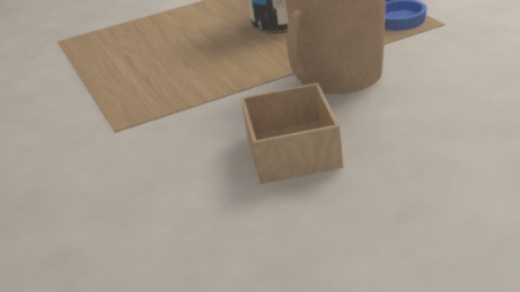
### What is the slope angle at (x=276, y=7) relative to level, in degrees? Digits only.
90

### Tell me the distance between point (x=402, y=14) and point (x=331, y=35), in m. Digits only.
0.212

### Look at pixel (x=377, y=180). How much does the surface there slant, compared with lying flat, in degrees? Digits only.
0

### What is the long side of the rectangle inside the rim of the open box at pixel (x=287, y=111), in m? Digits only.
0.077

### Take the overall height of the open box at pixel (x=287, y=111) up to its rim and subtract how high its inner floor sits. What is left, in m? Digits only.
0.037

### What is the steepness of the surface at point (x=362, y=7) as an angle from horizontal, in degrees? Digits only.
89

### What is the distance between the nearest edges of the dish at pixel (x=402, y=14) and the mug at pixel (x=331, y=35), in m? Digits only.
0.073

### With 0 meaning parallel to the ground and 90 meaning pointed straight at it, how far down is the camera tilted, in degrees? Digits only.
30

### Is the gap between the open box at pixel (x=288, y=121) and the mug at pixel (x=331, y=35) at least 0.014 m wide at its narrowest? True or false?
True

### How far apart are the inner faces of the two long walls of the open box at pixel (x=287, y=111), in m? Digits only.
0.065

